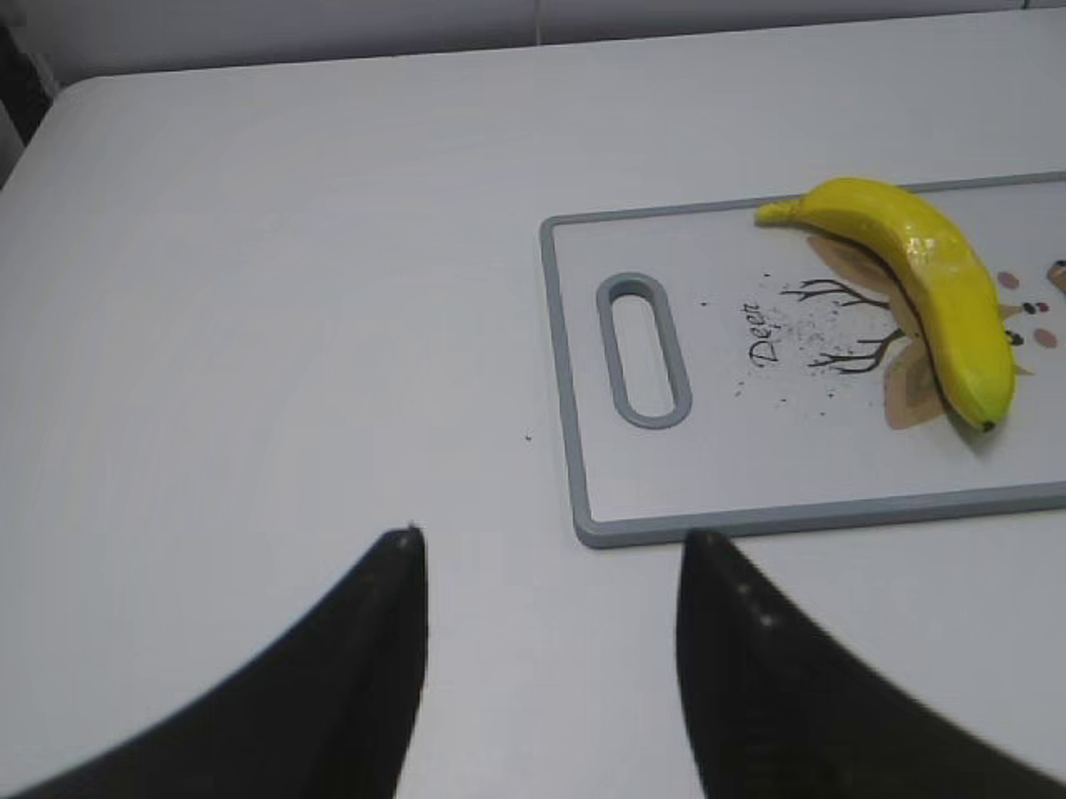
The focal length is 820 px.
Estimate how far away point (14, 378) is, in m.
0.454
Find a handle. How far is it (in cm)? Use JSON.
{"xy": [627, 283], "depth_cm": 47.3}
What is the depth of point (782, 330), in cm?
44.2
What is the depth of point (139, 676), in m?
0.345
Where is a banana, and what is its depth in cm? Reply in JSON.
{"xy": [941, 275], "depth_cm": 42.6}
